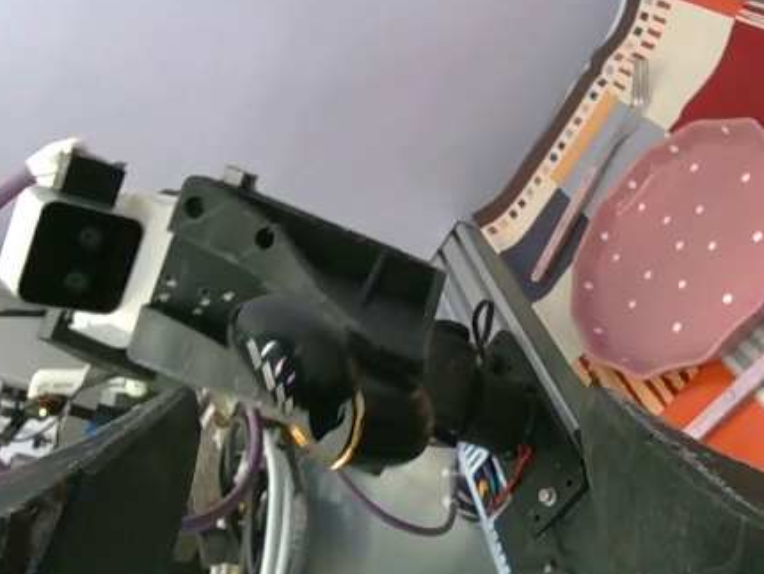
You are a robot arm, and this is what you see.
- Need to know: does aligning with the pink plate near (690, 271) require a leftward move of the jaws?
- No
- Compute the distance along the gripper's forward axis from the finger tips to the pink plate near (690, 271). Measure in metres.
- Estimated 0.252m.
